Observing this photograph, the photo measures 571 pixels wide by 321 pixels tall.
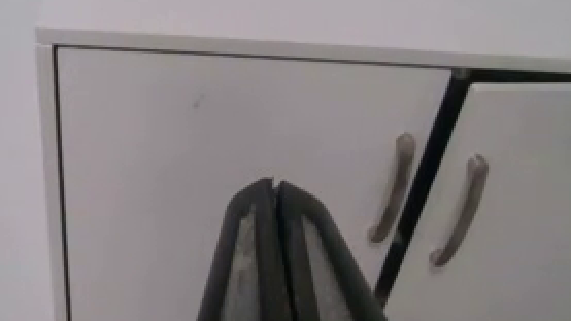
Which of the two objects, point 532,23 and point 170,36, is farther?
point 532,23

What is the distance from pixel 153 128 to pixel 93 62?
5.2cm

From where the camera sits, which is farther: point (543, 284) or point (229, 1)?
point (543, 284)

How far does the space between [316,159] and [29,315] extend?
576 millimetres

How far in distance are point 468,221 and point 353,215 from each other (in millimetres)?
79

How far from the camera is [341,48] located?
0.39 metres

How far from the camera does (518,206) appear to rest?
49.2 centimetres

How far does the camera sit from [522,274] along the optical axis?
54.0cm

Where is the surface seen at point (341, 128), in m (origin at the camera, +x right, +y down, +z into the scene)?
(0.033, -0.019, 0.420)

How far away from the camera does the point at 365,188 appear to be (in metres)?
0.45

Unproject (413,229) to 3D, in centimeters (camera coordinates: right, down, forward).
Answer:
(8.9, 4.9, 48.6)

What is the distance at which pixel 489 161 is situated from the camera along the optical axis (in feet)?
1.51

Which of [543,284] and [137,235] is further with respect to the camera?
[543,284]

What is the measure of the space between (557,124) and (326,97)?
0.16 meters

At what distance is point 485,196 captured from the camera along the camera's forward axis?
480mm

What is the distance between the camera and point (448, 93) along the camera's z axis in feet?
1.41

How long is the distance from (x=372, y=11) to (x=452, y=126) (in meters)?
0.09

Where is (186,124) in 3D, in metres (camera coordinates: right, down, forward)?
(-0.057, -0.020, 0.392)

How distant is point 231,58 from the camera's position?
1.235ft

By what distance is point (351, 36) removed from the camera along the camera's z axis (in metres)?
0.40

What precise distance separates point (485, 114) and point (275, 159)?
13.3 centimetres
